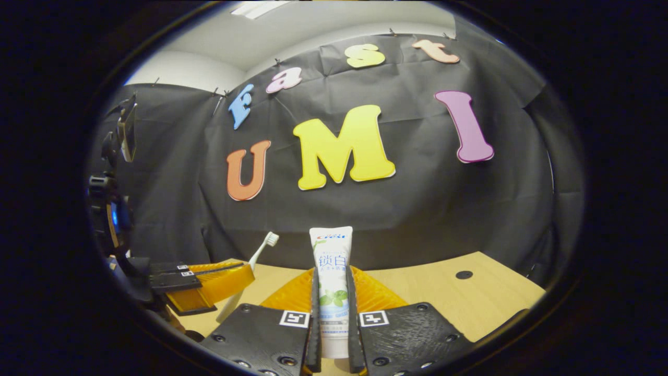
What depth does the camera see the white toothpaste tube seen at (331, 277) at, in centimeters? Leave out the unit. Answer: 10.7
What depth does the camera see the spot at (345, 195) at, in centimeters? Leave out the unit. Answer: 55.1
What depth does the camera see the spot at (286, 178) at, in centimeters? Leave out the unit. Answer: 64.8
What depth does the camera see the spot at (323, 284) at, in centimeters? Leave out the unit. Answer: 9.9
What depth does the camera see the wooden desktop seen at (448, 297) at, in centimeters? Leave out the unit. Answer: 23.5
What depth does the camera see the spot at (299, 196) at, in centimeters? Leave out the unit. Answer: 61.4
